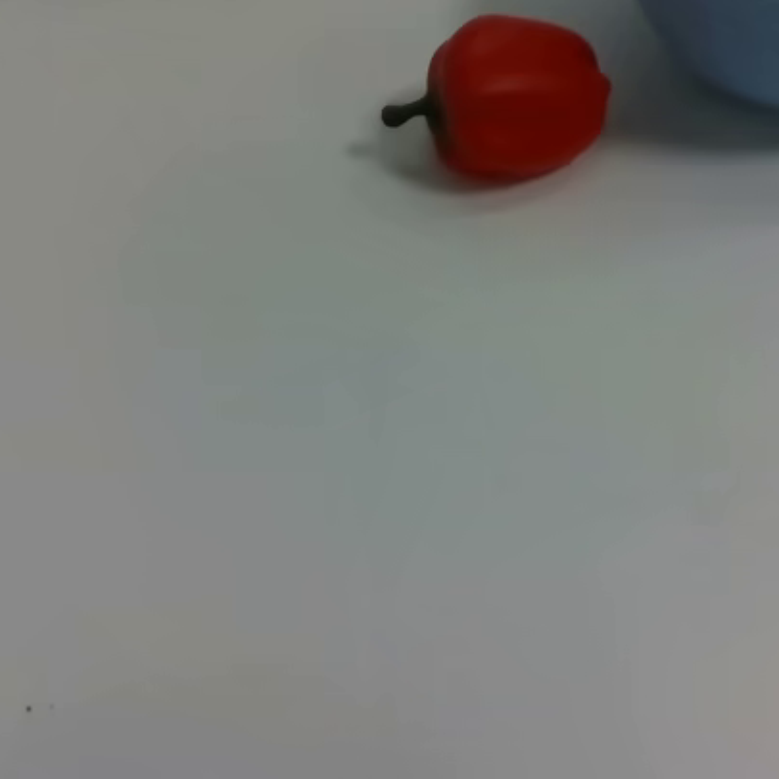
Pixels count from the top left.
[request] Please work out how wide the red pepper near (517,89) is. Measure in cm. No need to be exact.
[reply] 7 centimetres or so.
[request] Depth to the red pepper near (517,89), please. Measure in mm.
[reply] Its depth is about 474 millimetres.
